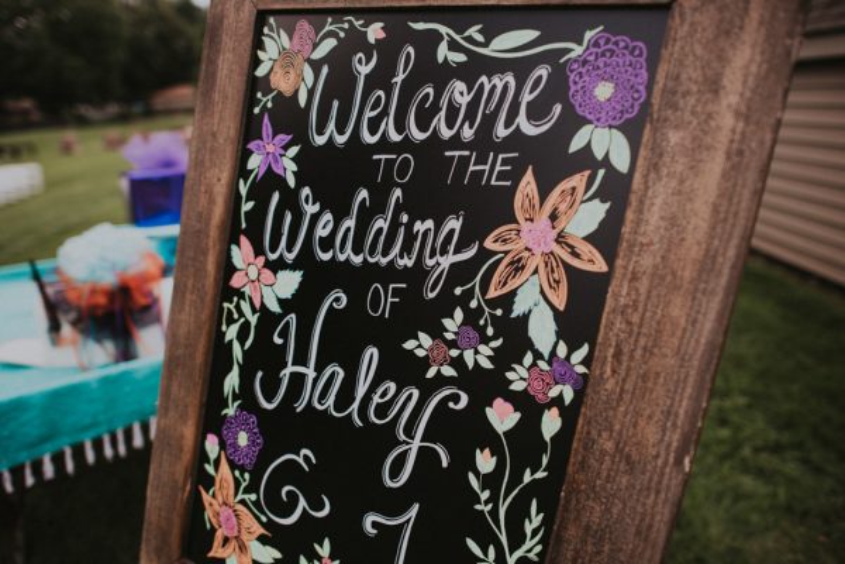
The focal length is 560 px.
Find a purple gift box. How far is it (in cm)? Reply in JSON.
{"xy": [157, 176], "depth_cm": 182.2}
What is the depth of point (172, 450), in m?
0.773
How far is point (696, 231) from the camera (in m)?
0.498
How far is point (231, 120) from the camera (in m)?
0.724
